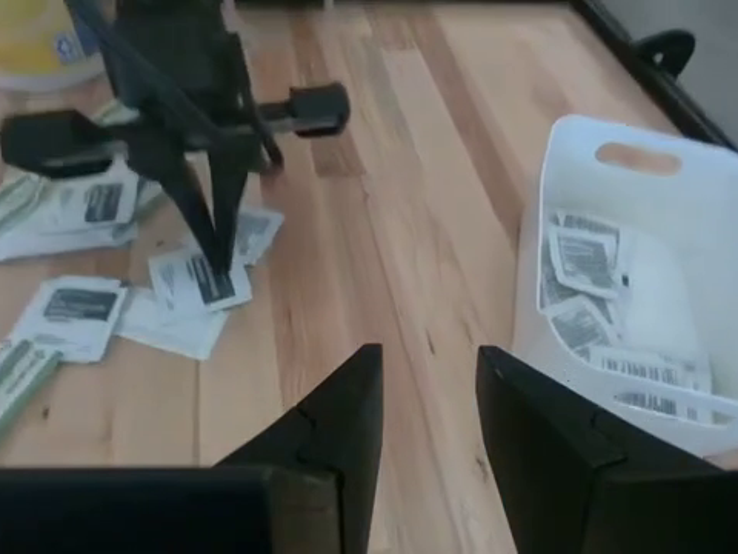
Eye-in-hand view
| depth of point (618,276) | 0.35 m |
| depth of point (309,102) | 0.30 m |
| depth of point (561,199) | 0.37 m |
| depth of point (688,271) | 0.35 m |
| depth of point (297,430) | 0.07 m |
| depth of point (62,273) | 0.31 m |
